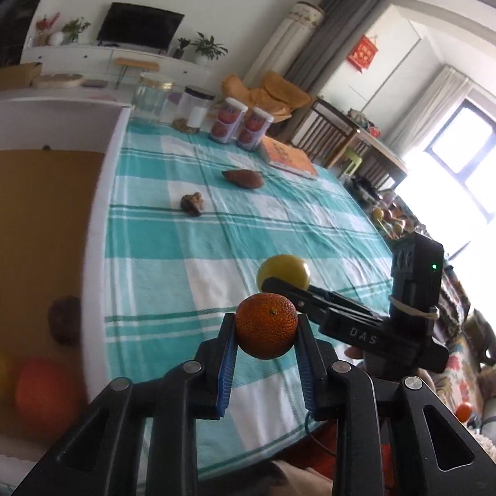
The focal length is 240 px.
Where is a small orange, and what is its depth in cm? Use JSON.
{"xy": [266, 326], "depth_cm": 10.7}
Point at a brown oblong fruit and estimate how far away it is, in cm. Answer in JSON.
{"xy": [243, 178], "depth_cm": 48.6}
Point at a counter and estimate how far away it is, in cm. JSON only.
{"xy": [157, 273], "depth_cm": 27.9}
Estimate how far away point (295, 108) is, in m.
2.087
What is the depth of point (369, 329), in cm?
15.6
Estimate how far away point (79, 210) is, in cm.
25.4
